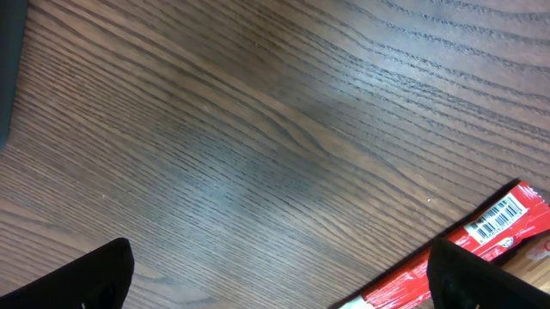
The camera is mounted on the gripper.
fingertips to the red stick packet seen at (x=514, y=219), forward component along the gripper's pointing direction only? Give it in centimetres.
about 6.3 centimetres
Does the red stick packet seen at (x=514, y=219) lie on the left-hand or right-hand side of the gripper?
right
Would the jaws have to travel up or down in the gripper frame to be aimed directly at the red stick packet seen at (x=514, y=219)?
down
